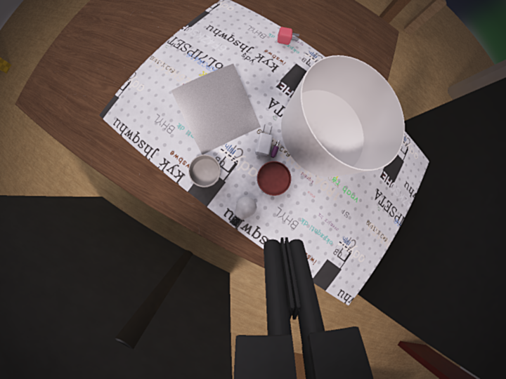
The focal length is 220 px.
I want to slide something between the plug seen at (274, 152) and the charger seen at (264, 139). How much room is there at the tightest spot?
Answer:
Roughly 0.4 cm
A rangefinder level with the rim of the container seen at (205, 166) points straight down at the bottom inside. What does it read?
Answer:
Roughly 2.3 cm
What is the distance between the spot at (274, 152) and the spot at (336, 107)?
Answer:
Roughly 17.3 cm
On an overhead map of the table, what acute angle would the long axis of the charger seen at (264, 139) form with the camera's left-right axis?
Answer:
Roughly 77°
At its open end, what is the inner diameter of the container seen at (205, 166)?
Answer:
Roughly 5.0 cm
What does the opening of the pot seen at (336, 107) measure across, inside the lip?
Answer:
Roughly 18.3 cm
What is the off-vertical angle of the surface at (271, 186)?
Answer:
Roughly 90°
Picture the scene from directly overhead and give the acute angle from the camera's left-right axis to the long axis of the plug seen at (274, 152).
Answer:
Roughly 68°
